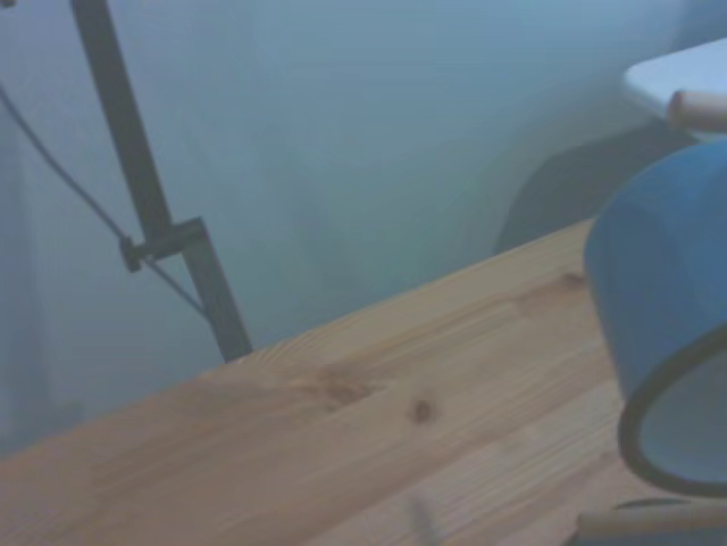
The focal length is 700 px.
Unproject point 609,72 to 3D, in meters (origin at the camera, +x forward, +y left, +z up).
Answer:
(1.021, -0.359, 0.297)

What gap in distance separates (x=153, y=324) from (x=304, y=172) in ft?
0.88

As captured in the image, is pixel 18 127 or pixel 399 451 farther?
pixel 18 127

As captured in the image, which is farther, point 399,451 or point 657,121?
point 657,121

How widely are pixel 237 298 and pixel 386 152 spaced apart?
0.900ft

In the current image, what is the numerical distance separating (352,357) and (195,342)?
0.43m

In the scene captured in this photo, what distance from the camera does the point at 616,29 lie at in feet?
3.20

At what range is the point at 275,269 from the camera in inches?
36.51

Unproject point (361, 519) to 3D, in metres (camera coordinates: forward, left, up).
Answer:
(0.446, 0.000, -0.154)

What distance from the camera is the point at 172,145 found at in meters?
0.76

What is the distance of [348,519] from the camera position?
446 mm

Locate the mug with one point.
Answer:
(671,307)

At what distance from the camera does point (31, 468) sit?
487mm

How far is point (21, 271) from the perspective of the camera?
75.1 centimetres

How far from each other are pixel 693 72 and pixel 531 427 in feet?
2.04

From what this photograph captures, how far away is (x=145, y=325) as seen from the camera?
872 mm

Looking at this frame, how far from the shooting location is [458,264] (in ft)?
3.64

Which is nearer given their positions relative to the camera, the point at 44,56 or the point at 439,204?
the point at 44,56
